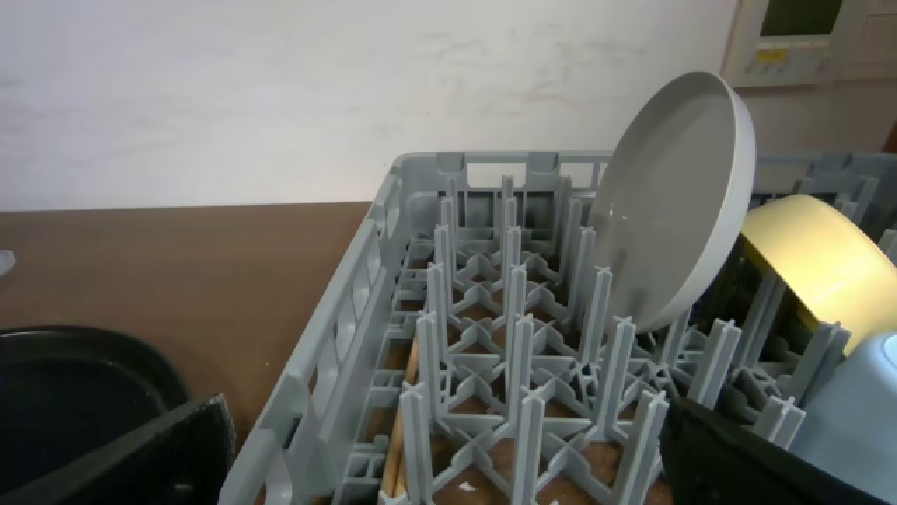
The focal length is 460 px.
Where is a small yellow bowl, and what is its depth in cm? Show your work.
Location: (808, 243)
Endpoints: (794, 294), (865, 234)
Apparent size = √((865 - 794)² + (294 - 234)²) = 93 px
Physical size ≈ 5.2 cm
Depth = focal length · physical size / apparent size = 460 · 5.2 / 93 = 25.7 cm
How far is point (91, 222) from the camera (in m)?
0.606
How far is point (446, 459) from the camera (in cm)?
27.1
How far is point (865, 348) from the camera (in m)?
0.210
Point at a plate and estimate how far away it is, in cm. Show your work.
Location: (677, 183)
Endpoints: (613, 315), (731, 88)
Apparent size = √((731 - 613)² + (315 - 88)²) = 256 px
Physical size ≈ 16.4 cm
Depth = focal length · physical size / apparent size = 460 · 16.4 / 256 = 29.5 cm
